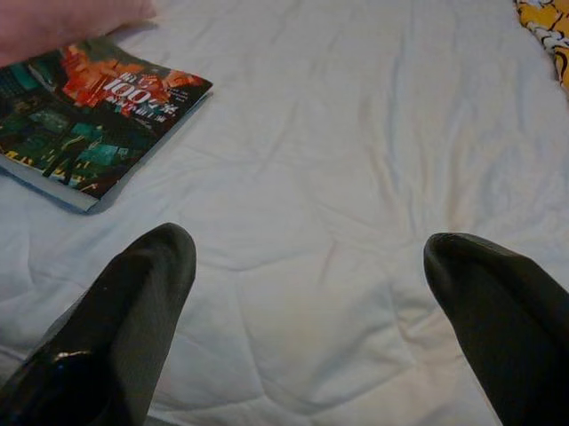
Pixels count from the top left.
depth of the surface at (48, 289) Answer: 27.0 centimetres
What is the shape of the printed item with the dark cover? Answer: Flat and rectangular.
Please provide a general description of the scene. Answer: The view looks down on a wrinkled, pale sheet-like surface, with two dark gripper fingers entering from the lower corners. A book or magazine with a dark, colourful cover lies at the upper left, partly beneath a soft pink item. A yellow patterned item is partly visible at the upper right edge.
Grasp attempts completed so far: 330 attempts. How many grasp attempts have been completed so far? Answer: 330 attempts.
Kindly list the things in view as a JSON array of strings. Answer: ["book or magazine with a dark, colourful cover", "soft pink item", "yellow patterned item", "pale wrinkled fabric", "two dark gripper fingers"]
